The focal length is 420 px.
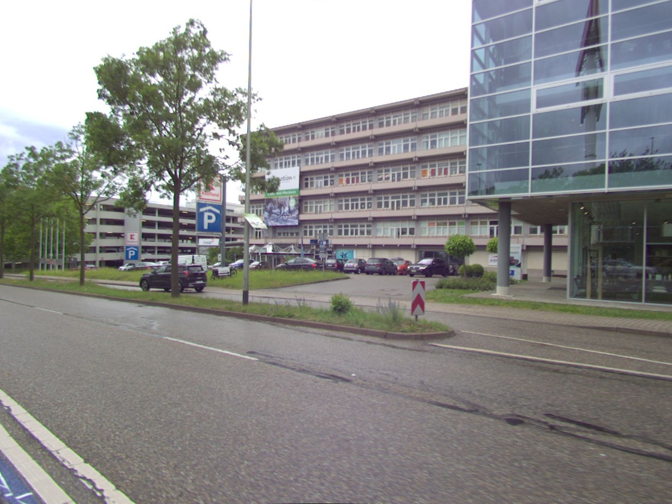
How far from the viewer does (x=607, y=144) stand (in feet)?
50.3

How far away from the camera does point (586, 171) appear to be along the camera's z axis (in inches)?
638

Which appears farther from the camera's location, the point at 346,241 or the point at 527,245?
the point at 346,241

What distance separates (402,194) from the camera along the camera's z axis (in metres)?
65.3

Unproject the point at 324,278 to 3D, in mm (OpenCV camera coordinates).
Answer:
(-786, 1716, 27932)

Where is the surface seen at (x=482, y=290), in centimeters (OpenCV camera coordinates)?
(750, 193, 2176)

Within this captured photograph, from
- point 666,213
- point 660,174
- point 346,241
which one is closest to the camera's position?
point 660,174

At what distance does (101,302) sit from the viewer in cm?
1727

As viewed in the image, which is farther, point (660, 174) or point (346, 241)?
point (346, 241)

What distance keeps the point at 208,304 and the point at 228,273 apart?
15.5 meters

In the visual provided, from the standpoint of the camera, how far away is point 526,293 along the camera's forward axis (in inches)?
792

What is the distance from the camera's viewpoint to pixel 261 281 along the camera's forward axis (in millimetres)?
26744

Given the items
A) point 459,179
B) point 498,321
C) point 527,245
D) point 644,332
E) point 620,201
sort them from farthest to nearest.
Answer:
point 459,179
point 527,245
point 620,201
point 498,321
point 644,332

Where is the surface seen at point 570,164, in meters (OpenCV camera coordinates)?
(8.76, -3.19, 15.94)

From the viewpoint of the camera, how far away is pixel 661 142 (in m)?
15.9

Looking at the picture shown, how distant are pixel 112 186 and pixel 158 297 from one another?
1012 centimetres

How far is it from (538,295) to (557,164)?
19.7 feet

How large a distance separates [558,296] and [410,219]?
45.9 meters

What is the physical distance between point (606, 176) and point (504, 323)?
345 inches

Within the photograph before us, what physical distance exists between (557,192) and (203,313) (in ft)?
44.6

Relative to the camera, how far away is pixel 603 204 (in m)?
18.9

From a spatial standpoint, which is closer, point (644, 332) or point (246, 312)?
point (644, 332)

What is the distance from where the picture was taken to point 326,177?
7345cm
